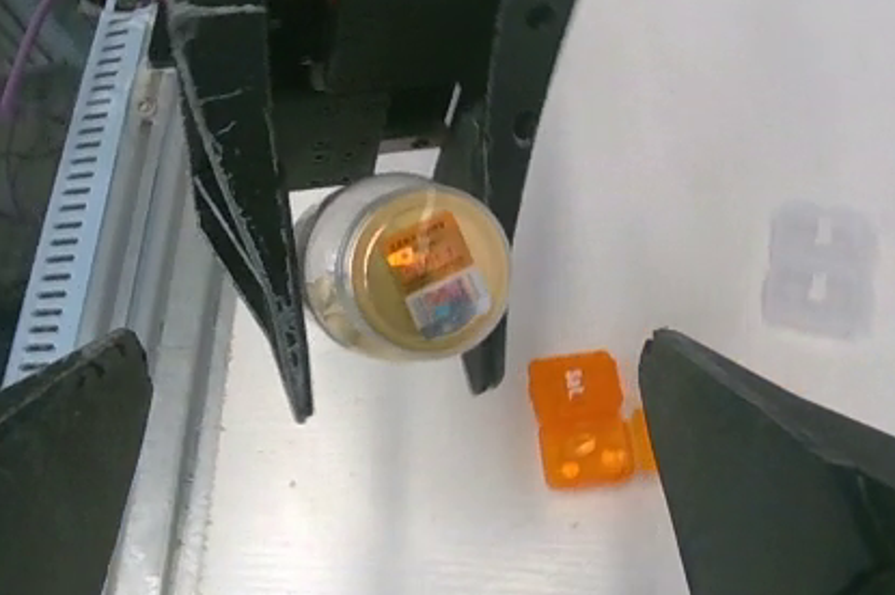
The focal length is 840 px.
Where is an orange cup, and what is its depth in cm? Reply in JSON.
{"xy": [581, 419], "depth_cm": 37.1}
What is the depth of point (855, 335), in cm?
39.0
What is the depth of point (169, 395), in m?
0.43
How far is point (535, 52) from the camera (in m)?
0.22
